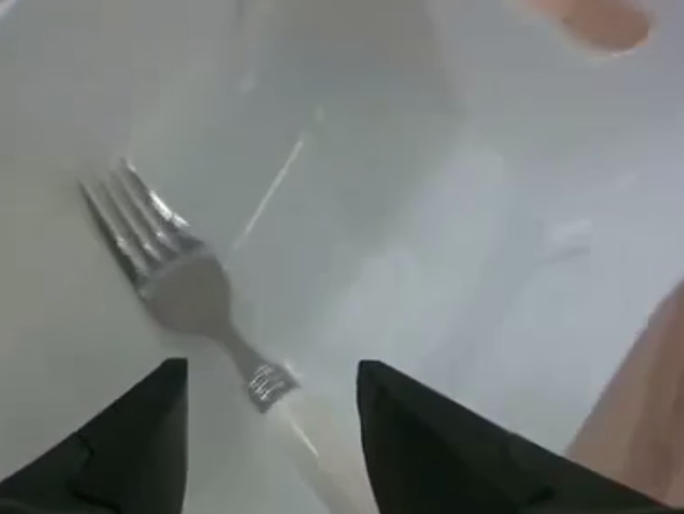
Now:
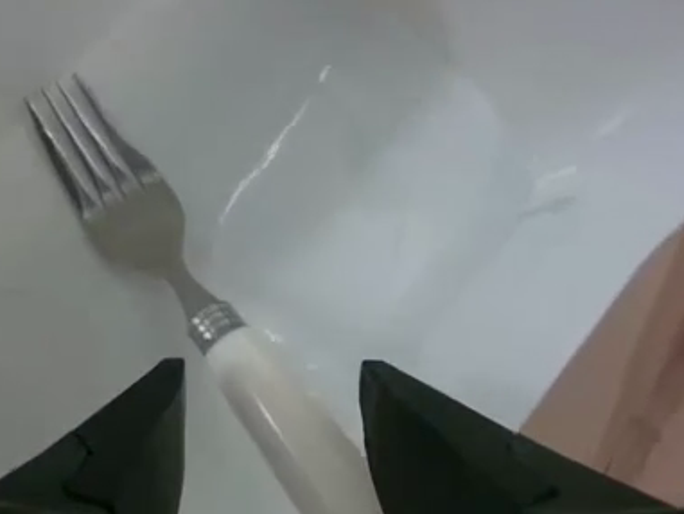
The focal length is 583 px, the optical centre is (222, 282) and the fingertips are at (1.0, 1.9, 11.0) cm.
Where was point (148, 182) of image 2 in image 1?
[194, 255]
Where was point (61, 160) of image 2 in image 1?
[117, 242]
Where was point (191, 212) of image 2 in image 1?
[235, 279]
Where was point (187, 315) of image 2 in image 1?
[243, 378]
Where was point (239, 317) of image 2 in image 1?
[293, 378]
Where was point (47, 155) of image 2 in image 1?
[103, 236]
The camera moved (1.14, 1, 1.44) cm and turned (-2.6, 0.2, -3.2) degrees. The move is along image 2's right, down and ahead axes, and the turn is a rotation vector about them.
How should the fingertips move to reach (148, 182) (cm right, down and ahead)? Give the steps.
Same point in image 1: (194, 255)
Lens distortion: small
Without the rotation = (194, 255) rotated by (2.6, -0.2, 3.2) degrees = (194, 227)
Shift in x = 194 - 148 = 46 px
Pixels from centre = 194 - 222 = -28 px
Depth = (focal length * move right - pixels from centre * move ahead) / shift = (583 * 1.14 - (-28) * 1.44) / 46 = (664.62 - (-40.32)) / 46 = 704.94 / 46 = 15.3 cm
Right of the camera = (x - centre x) * depth / focal length = (148 - 222) * 15.3 / 583 = -1.9 cm
Down from the camera = (y - centre y) * depth / focal length = (182 - 282) * 15.3 / 583 = -2.6 cm
From the fingertips = (right, down, depth) - fingertips = (-1.9, -2.6, 15.3) - (1.0, 1.9, 11.0) = (-2.9, -4.5, 4.3) cm
Between the fingers? no
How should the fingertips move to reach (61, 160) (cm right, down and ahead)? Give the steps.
Same point in image 1: (117, 242)
Lens distortion: small
Without the rotation = (117, 242) rotated by (2.6, -0.2, 3.2) degrees = (118, 209)
Shift in x = 118 - 61 = 57 px
Pixels from centre = 118 - 222 = -104 px
Depth = (focal length * move right - pixels from centre * move ahead) / shift = (583 * 1.14 - (-104) * 1.44) / 57 = (664.62 - (-149.76)) / 57 = 814.38 / 57 = 14.3 cm
Right of the camera = (x - centre x) * depth / focal length = (61 - 222) * 14.3 / 583 = -3.9 cm
Down from the camera = (y - centre y) * depth / focal length = (160 - 282) * 14.3 / 583 = -3.0 cm
From the fingertips = (right, down, depth) - fingertips = (-3.9, -3.0, 14.3) - (1.0, 1.9, 11.0) = (-4.9, -4.9, 3.3) cm
Between the fingers? no
